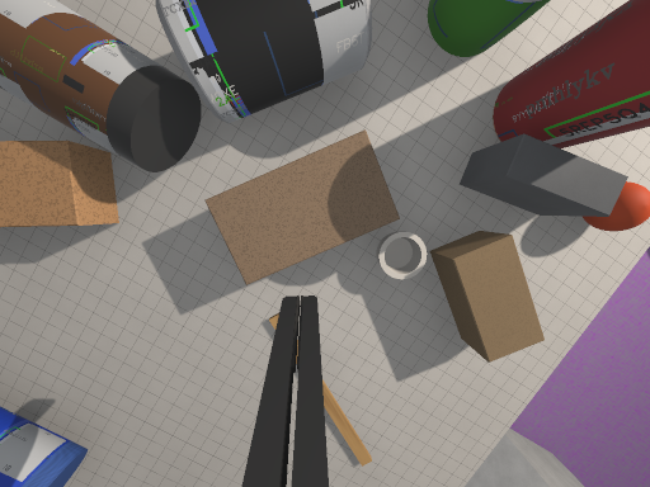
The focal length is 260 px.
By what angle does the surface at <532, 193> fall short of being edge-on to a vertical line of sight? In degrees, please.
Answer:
About 1 deg
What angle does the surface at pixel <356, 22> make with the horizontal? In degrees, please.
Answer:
About 45 deg
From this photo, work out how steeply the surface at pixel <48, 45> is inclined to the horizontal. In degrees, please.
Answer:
About 11 deg
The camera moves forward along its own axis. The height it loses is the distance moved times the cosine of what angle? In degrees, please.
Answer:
About 8 deg
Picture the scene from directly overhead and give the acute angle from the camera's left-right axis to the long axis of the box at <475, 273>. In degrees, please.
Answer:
About 68 deg
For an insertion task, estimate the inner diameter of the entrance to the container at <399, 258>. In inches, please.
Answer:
About 1.2 inches
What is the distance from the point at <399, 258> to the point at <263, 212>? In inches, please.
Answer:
About 4.7 inches
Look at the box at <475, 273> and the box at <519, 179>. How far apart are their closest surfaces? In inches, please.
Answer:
About 1.2 inches
